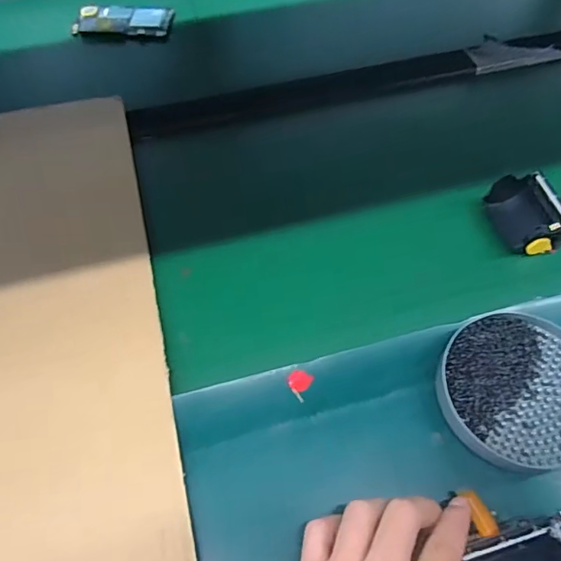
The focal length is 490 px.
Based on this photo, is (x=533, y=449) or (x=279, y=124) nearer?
(x=533, y=449)

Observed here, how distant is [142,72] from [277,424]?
0.918 metres

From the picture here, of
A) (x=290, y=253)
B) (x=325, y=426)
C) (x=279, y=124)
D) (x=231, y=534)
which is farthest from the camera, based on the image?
(x=279, y=124)

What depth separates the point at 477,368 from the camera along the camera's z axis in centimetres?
35.8

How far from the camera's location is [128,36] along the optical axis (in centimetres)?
63.6

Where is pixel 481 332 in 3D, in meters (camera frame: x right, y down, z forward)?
(0.151, 0.040, 0.372)

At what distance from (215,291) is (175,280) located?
3.8 centimetres

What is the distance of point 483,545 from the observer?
0.945 ft

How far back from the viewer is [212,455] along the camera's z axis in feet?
1.120

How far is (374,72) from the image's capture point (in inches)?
23.64

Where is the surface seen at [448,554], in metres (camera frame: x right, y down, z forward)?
(0.093, 0.153, 0.272)

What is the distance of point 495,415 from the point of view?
1.146ft

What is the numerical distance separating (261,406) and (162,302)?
0.123m

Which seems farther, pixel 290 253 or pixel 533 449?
pixel 290 253

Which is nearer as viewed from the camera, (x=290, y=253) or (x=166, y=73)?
(x=290, y=253)

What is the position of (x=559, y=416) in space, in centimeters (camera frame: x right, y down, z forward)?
(19.6, 9.6, 35.0)

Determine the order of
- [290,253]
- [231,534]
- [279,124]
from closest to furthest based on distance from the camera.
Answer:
[231,534] → [290,253] → [279,124]

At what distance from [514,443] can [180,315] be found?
26.8 cm

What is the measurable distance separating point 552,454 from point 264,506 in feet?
0.654

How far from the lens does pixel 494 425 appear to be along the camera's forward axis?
1.134 feet

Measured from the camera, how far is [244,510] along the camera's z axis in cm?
32.9

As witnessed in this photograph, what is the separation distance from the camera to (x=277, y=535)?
0.324 m

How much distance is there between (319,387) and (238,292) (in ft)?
0.411
